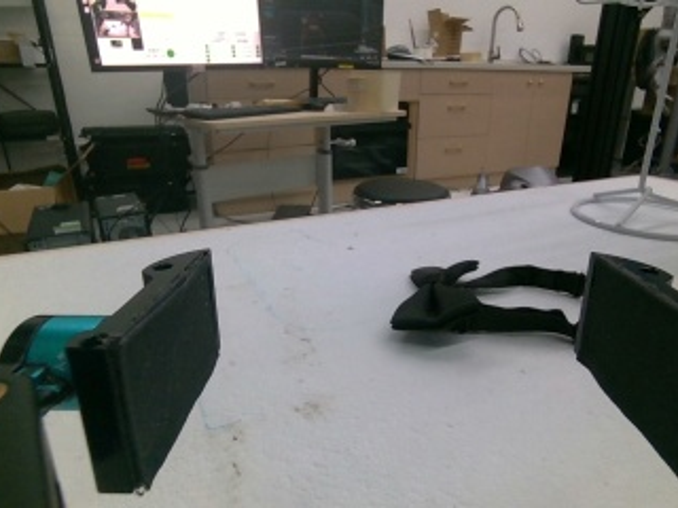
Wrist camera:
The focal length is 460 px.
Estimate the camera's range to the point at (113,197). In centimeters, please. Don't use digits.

one hundred seventy-five centimetres

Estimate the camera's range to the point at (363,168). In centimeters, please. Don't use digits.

two hundred ninety-seven centimetres

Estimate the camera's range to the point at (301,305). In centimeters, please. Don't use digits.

twenty-nine centimetres

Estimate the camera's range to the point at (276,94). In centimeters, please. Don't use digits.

two hundred fifty-two centimetres

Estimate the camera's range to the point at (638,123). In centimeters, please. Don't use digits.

three hundred forty-three centimetres

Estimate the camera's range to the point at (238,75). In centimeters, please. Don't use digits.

two hundred forty-three centimetres

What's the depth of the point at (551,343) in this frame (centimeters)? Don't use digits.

twenty-four centimetres

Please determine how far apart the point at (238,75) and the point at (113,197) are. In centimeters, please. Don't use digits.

one hundred five centimetres

